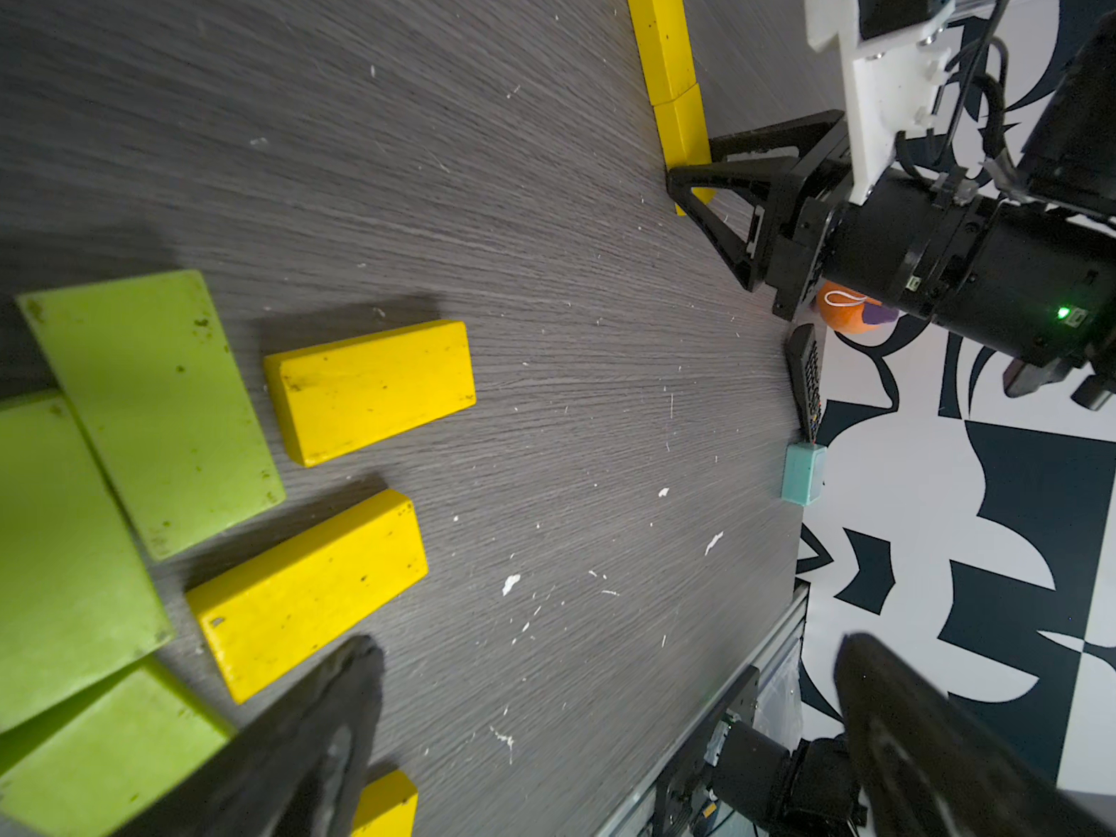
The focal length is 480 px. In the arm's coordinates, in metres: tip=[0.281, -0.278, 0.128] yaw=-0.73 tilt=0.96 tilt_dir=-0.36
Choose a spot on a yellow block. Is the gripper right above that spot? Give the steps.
Yellow block: pixel (297, 595)
Going straight down, the gripper lands at: (361, 533)
Offset right in the picture ~ -0.019 m
Offset up in the picture ~ -0.012 m
Picture right, in the arm's axes = (cos(yaw), sin(yaw)) = (cos(-0.73), sin(-0.73)) = (0.745, -0.667)
Picture up, in the arm's axes = (-sin(yaw), cos(yaw)) = (0.667, 0.745)
Move = offset right * picture right + offset up * picture up = -0.019 * (0.745, -0.667) + (-0.012) * (0.667, 0.745) = (-0.022, 0.004) m
New position = tip + move = (0.281, -0.278) + (-0.022, 0.004) = (0.259, -0.274) m
Length of the move = sqrt((-0.022)**2 + 0.004**2) = 0.022 m
Lined up (within 0.02 m)? 0.022 >= 0.02, so no
